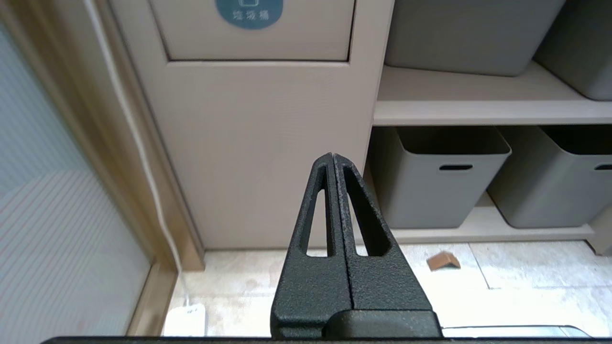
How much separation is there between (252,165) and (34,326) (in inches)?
16.39

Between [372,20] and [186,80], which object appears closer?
[372,20]

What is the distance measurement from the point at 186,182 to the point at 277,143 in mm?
229

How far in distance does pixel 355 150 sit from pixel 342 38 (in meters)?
0.23

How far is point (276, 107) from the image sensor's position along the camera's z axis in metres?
0.57

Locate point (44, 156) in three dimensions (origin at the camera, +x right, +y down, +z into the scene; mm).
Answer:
(-361, -28, 428)

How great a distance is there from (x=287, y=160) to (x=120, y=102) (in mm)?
316

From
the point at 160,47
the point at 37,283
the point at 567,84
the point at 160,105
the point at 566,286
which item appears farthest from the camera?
the point at 566,286

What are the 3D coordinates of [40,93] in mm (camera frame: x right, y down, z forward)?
(-361, -115, 422)

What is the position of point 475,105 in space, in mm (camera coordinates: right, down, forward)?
(361, -153, 657)

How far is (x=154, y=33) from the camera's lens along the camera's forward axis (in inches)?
18.40

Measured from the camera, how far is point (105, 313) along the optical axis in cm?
55.5

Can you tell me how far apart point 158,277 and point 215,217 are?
18.8 centimetres

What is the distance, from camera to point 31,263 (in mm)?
406

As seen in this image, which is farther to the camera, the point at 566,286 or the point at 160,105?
the point at 566,286

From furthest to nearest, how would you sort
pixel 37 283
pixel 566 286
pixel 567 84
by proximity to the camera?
pixel 566 286, pixel 567 84, pixel 37 283

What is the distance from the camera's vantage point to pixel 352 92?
55.2cm

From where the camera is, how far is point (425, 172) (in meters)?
0.74

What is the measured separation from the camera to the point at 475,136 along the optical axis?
83.7 centimetres

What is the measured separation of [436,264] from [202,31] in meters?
0.79

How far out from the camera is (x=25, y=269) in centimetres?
39.6

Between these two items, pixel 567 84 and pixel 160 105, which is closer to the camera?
pixel 160 105

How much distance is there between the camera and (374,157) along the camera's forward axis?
0.94 meters
